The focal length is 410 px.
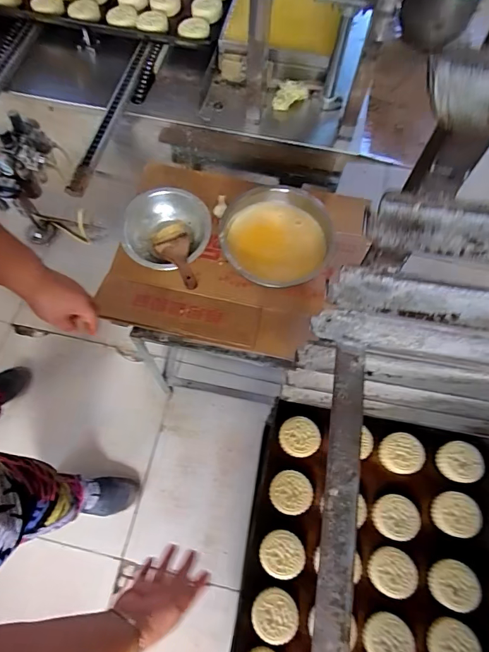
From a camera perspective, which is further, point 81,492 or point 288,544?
point 81,492

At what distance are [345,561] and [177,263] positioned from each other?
1.998 feet

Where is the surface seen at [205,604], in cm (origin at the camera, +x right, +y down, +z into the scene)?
(-10.8, 77.4, 113.8)

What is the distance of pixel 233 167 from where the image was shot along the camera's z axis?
106.6 cm

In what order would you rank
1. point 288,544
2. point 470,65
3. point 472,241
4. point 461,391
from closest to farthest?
point 470,65 < point 472,241 < point 461,391 < point 288,544

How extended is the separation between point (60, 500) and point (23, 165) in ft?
2.83

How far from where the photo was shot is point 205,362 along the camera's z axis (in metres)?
1.38

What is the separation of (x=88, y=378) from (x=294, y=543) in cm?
92.2

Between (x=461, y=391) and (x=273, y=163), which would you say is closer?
(x=461, y=391)

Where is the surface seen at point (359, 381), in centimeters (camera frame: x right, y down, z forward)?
(11.9, 5.7, 43.0)

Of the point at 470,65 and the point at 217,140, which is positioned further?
the point at 217,140

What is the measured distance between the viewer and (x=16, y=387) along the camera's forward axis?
1.30 m

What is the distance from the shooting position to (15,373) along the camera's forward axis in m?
1.32

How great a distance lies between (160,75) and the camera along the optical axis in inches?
39.63

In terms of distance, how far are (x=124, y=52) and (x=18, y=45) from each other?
25.1 centimetres

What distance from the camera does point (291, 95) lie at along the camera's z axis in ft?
2.99

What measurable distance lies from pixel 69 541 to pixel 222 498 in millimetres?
441

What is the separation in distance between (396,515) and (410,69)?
1904mm

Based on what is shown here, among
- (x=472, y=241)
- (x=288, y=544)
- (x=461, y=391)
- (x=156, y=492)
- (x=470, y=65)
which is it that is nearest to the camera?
(x=470, y=65)

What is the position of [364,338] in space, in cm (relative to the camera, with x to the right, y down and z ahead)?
(12.8, 1.4, 44.5)

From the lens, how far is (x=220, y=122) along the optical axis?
91.2 centimetres

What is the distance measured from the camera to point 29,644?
1.302ft

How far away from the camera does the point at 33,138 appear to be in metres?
1.11
